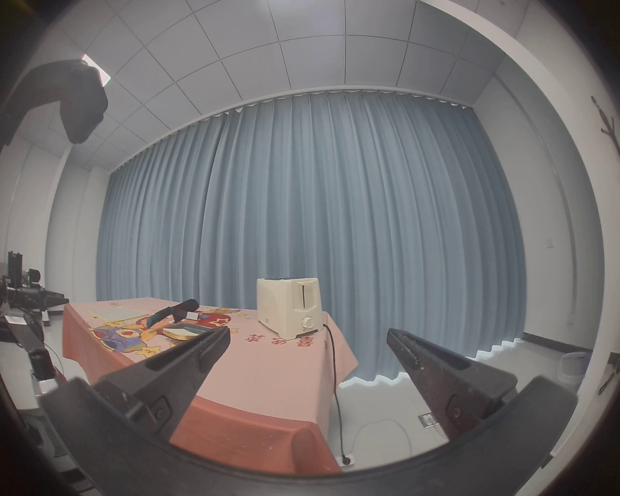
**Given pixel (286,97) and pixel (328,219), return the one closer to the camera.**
pixel (328,219)

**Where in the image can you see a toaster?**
(289,307)

